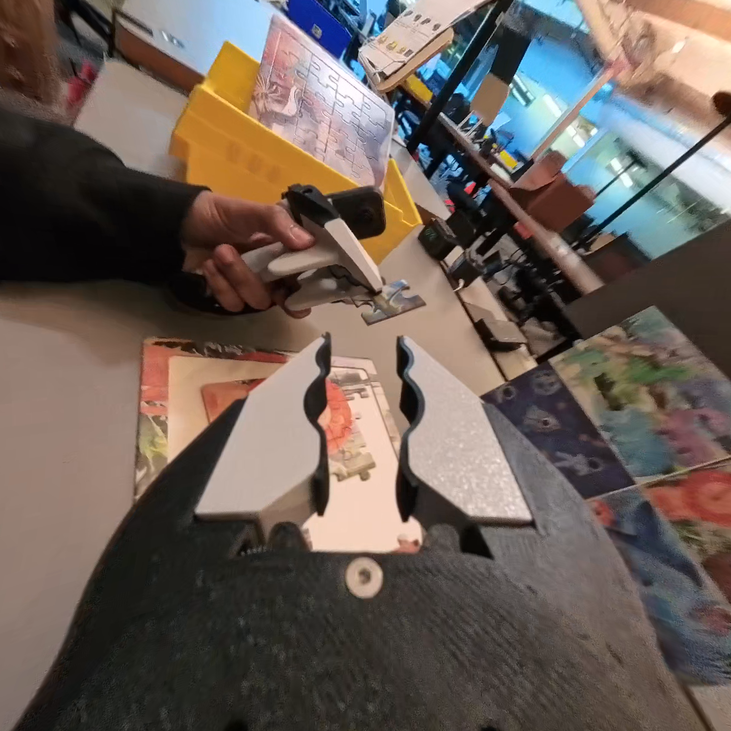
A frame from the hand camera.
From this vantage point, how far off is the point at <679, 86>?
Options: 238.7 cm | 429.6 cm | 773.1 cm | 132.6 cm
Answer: 429.6 cm
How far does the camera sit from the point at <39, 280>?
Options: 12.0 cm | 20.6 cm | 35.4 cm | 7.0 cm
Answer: 20.6 cm
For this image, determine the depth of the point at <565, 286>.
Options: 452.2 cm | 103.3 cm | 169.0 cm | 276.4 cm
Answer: 169.0 cm
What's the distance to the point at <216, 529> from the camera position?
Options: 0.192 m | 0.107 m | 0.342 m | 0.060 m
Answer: 0.060 m
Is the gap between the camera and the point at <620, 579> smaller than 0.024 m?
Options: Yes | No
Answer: No
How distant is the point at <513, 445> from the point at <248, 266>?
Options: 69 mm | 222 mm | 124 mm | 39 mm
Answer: 222 mm
